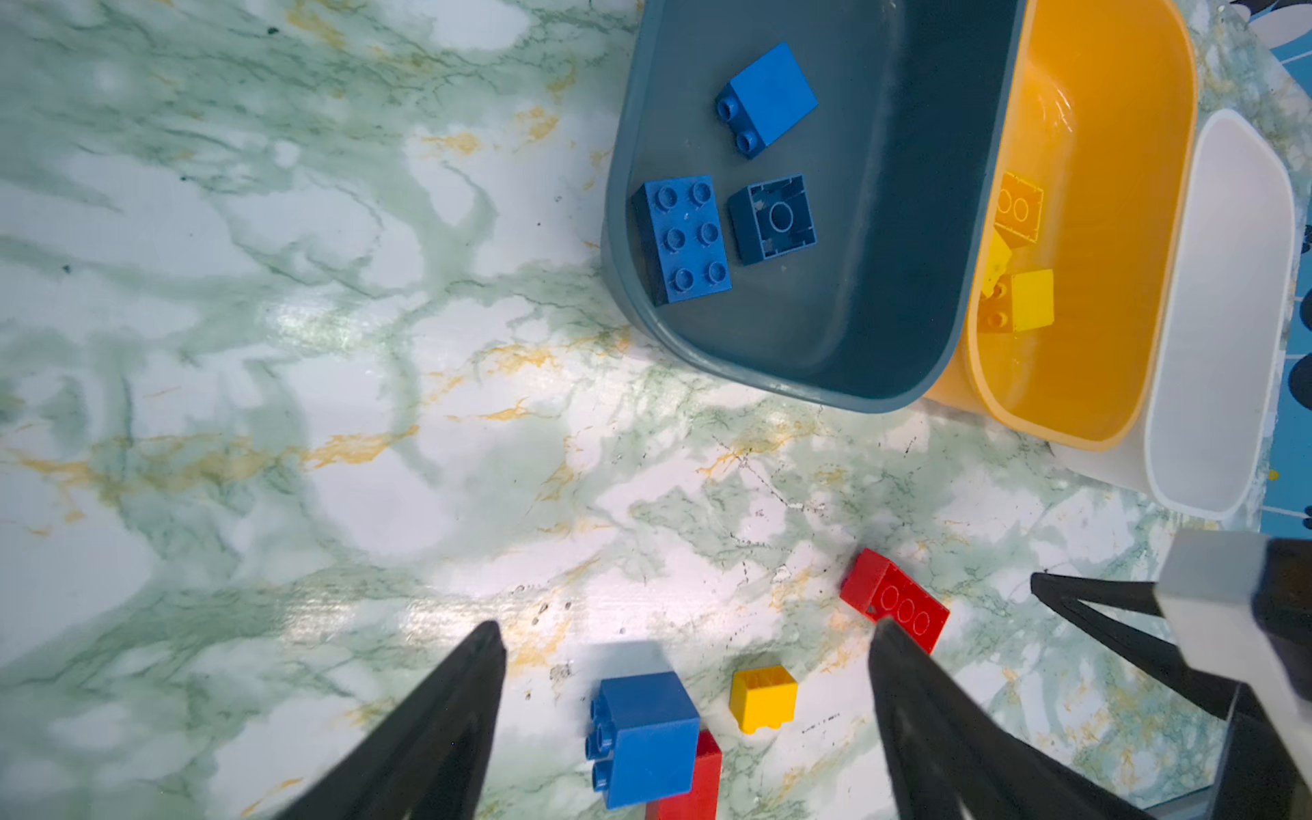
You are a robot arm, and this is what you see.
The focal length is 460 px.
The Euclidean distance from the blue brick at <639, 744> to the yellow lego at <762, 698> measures 0.074 m.
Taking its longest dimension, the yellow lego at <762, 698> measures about 0.035 m.
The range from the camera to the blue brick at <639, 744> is 0.194 m.
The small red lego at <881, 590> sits 0.258 m from the camera.
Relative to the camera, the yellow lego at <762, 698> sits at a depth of 0.237 m.
